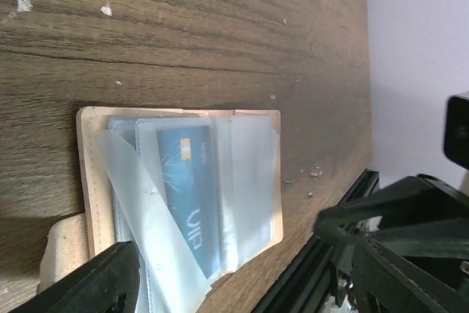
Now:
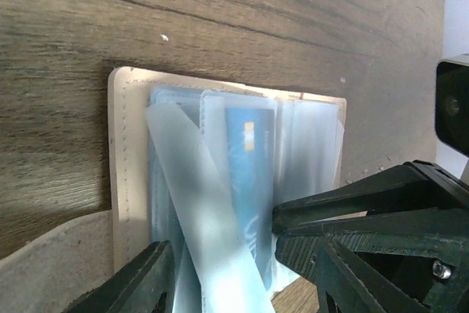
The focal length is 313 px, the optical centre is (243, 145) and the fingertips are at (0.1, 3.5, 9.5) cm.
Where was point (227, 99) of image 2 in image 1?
[160, 123]
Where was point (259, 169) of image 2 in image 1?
[198, 172]
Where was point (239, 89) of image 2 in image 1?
[177, 113]
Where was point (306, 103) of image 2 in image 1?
[240, 118]
